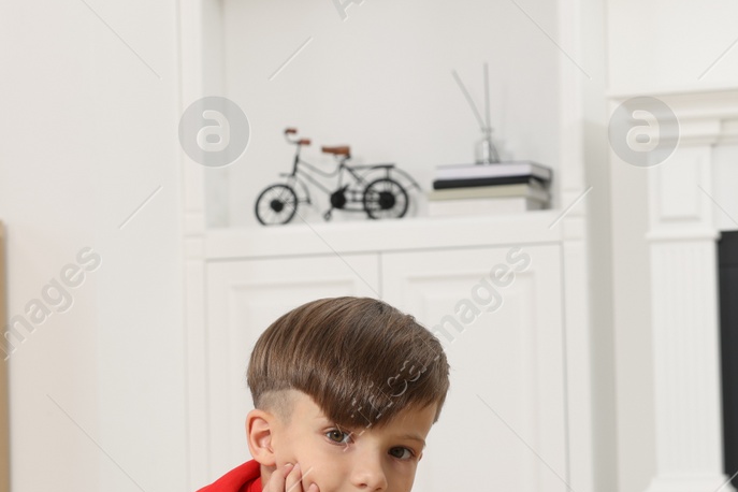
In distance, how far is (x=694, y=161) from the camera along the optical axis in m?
3.60

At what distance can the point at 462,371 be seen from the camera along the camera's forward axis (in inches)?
139

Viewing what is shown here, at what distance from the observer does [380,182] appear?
383cm

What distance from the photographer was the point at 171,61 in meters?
3.85

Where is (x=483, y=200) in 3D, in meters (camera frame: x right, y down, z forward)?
(0.26, -0.10, 3.60)

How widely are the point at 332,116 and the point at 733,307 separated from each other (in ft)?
3.65

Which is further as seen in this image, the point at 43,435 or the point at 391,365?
the point at 43,435

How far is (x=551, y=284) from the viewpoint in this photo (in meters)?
3.51

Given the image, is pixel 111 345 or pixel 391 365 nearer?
pixel 391 365

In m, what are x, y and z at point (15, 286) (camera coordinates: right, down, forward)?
(-0.87, 0.10, 3.93)

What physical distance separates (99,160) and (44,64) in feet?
1.11

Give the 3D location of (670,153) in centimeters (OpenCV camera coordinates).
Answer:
(69, -21, 360)

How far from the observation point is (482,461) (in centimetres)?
351

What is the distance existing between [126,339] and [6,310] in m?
0.36

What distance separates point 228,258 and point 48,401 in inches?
24.1

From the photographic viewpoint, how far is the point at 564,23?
364cm

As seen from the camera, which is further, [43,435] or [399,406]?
[43,435]

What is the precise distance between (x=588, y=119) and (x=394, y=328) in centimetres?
239

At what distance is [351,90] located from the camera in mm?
3983

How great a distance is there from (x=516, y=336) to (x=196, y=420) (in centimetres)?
78

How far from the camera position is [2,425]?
12.6ft
